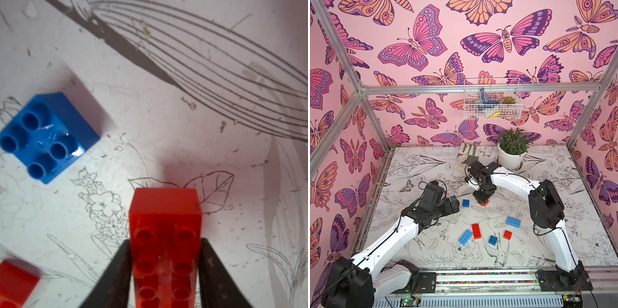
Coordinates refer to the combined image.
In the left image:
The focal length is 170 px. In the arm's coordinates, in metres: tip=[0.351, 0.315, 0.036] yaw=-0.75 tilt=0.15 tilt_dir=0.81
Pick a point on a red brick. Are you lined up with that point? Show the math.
Red brick: pixel (164, 239)
Where the gripper would land: (166, 249)
Gap right in the picture ~ -0.001 m
Gap up in the picture ~ 0.018 m
Picture right, in the arm's axes = (cos(yaw), sin(yaw)) = (cos(-0.75), sin(-0.75)) = (0.732, -0.682)
Picture up, in the arm's axes = (-sin(yaw), cos(yaw)) = (0.682, 0.732)
Move = gap right * picture right + gap up * picture up = -0.001 * (0.732, -0.682) + 0.018 * (0.682, 0.732) = (0.012, 0.014) m
New position = tip + move = (0.351, 0.315) + (0.012, 0.014) = (0.363, 0.329) m
Length of the move = sqrt(0.012**2 + 0.014**2) = 0.018 m
Lined up (within 0.02 m)? 0.018 < 0.02, so yes
